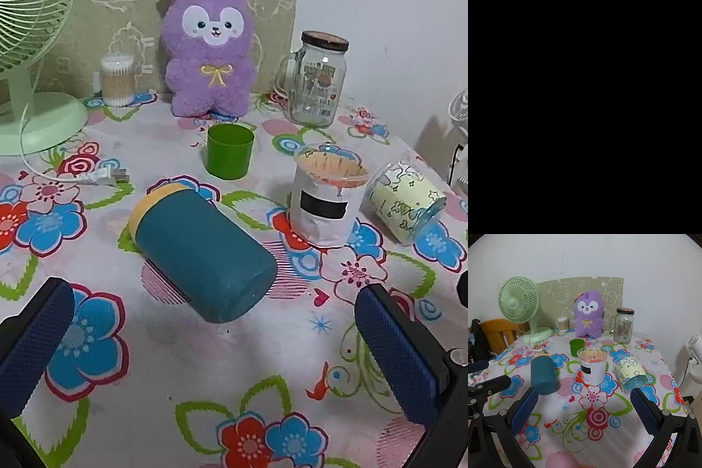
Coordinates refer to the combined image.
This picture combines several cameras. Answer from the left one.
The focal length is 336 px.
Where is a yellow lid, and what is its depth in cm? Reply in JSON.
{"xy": [148, 204], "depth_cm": 25.2}
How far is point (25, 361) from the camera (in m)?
0.072
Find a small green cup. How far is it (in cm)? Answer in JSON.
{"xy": [230, 149], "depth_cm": 34.8}
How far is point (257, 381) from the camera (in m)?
0.195
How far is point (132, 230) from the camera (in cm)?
25.5
